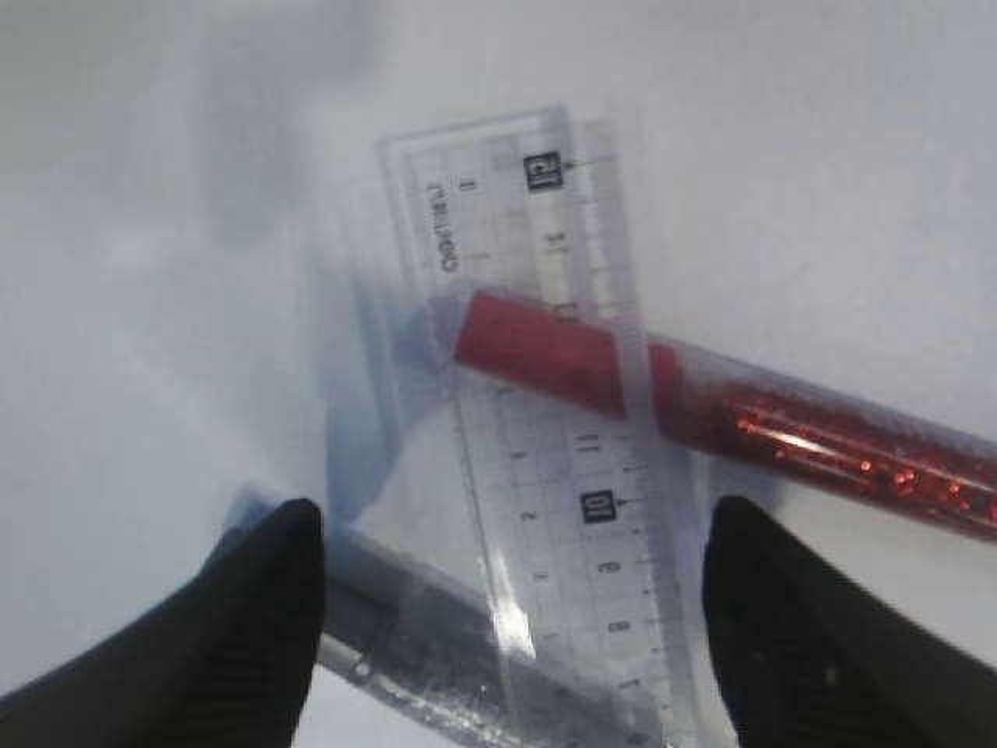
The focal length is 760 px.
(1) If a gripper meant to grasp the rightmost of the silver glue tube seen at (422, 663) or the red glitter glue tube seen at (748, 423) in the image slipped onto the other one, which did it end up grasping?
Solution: the silver glue tube
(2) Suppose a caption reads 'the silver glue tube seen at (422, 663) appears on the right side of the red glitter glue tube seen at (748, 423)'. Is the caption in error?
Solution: yes
